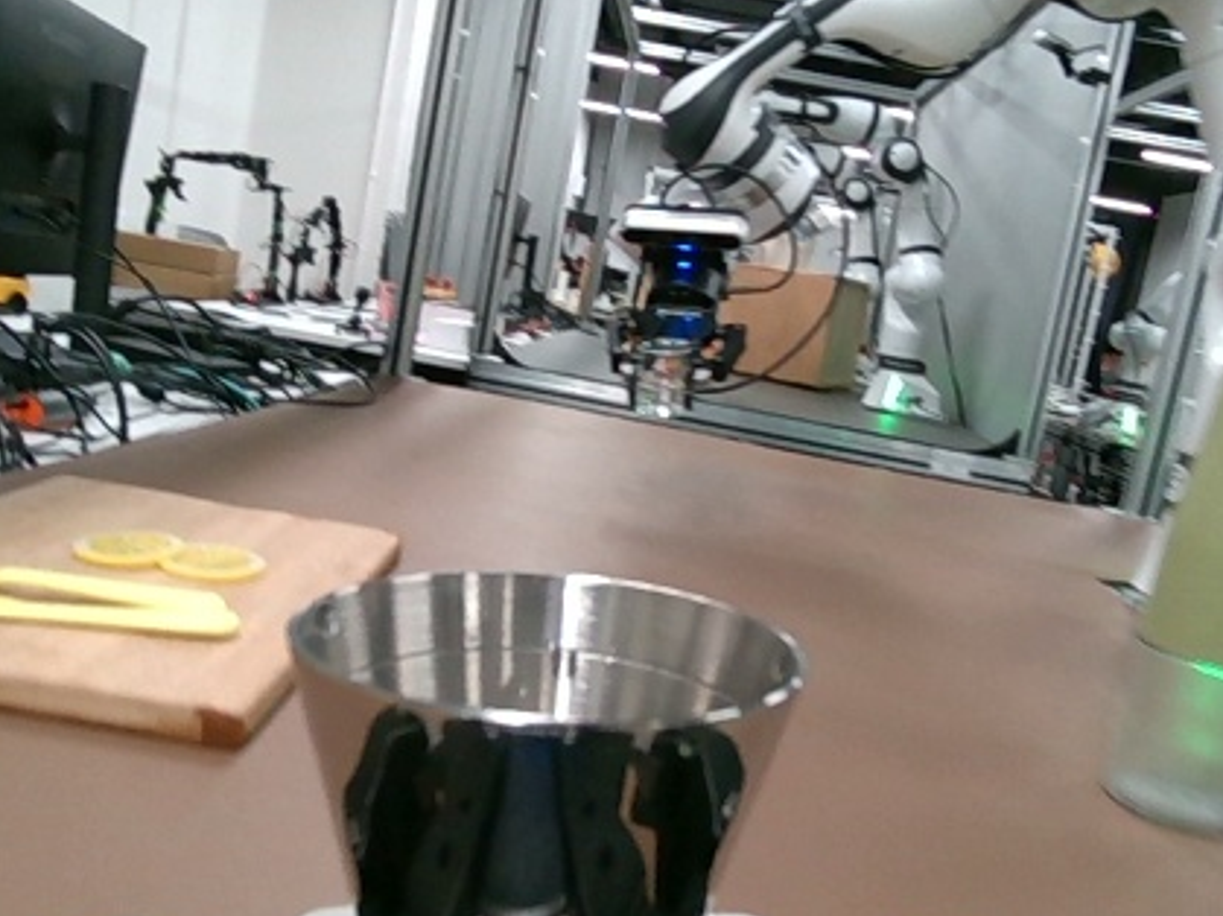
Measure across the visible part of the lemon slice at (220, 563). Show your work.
True size ≈ 5.8 cm
Edge pixels: (159, 563), (264, 563)
Apparent size = 264 − 159 = 105 px
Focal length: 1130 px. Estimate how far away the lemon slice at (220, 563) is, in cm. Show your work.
Depth = focal length × true size / apparent size = 1130 × 5.8 / 105 = 62.4 cm
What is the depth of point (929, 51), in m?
1.037
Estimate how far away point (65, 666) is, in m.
0.468
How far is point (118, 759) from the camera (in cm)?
43.3
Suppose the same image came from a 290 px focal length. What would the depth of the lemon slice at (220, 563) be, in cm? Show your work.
Depth = focal length × true size / apparent size = 290 × 5.8 / 105 = 16.0 cm
